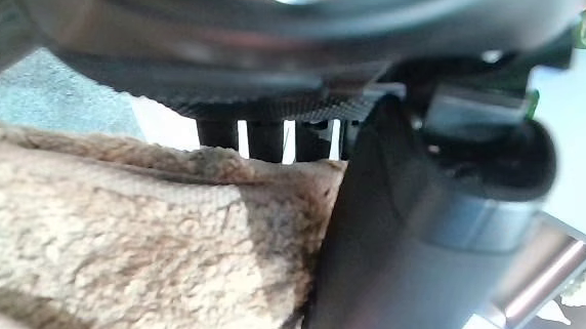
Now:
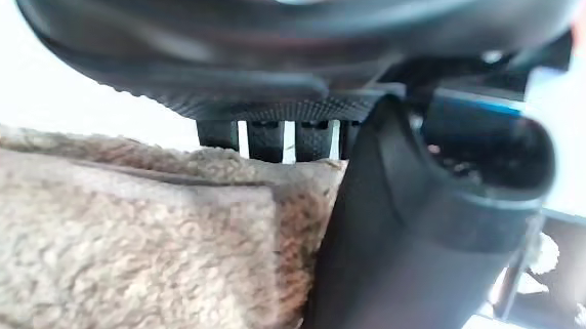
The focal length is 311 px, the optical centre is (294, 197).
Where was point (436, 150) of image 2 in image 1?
on the gripper
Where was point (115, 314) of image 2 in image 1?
moved
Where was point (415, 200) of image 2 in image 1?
on the gripper
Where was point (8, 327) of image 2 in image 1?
moved
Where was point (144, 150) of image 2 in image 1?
on the gripper
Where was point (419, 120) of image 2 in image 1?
on the gripper
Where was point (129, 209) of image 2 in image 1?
moved
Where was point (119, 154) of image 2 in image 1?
on the gripper
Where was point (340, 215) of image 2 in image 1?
on the gripper
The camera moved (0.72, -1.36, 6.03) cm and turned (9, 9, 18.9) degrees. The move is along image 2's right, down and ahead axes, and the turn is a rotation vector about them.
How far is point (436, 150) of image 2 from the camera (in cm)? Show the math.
In image 1: it moves with the camera, so can't triangulate
Estimated depth ≈ 5.4 cm
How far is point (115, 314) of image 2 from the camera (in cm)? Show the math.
In image 1: it moved, so can't triangulate
Estimated depth ≈ 7.3 cm
